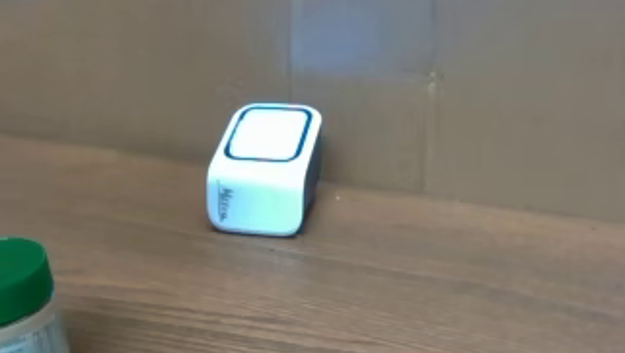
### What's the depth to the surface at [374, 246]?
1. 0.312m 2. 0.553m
2

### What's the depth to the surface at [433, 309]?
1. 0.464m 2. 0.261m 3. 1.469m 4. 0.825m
1

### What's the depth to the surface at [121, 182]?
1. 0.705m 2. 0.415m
1

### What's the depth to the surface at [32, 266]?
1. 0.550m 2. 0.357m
2

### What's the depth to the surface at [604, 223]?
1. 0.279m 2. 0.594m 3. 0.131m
2

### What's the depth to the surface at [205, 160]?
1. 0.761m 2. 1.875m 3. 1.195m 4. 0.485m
1

